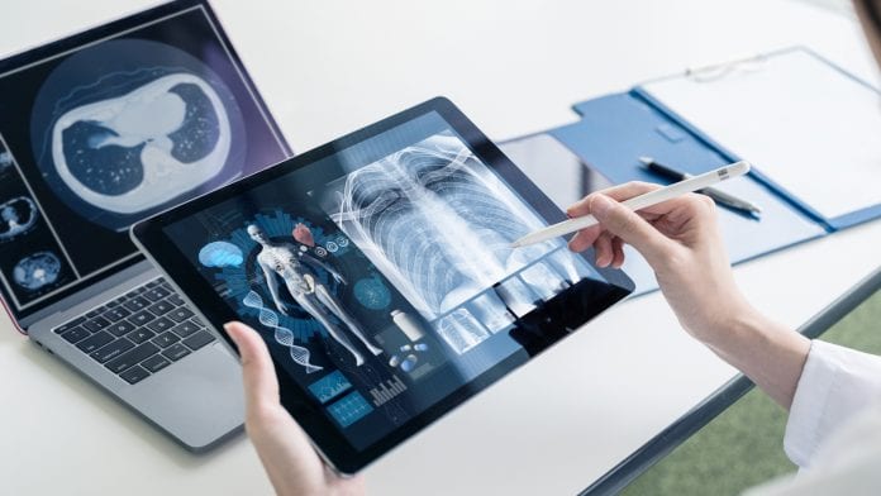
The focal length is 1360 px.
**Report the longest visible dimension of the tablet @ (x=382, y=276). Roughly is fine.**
35 cm

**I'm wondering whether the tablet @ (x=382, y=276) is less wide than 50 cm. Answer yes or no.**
yes

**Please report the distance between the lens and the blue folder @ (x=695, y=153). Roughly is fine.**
128 cm

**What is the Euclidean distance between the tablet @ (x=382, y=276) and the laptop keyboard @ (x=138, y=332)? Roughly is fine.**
20 cm

